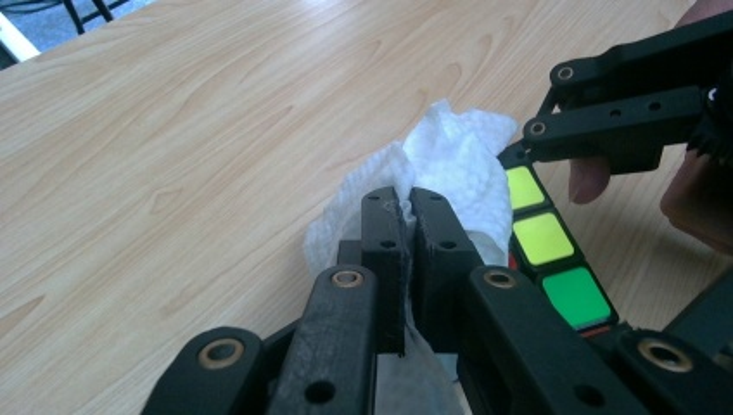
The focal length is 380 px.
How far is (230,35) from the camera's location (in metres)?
0.304

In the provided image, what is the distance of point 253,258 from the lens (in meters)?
0.200

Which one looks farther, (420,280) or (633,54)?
(633,54)

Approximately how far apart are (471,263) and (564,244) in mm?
54

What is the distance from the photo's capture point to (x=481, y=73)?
0.928 ft

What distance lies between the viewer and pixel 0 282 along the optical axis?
191 millimetres

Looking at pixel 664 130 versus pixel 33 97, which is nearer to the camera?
pixel 664 130

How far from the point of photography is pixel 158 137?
24.5 centimetres

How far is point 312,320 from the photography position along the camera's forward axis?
0.060 m

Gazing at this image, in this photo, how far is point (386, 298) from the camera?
0.259 ft

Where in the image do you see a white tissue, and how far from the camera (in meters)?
(450, 163), 0.111 meters

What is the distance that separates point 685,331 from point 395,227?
8.2cm

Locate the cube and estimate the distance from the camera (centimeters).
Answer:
[550,256], 11.1 centimeters

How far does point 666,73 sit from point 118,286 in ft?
0.818

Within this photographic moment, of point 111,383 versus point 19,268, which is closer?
point 111,383

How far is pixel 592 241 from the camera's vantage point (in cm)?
20.8

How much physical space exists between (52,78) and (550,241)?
1.136 ft

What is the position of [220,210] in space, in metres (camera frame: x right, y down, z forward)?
(-0.084, 0.001, 0.216)

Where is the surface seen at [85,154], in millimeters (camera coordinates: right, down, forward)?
(-179, -34, 237)
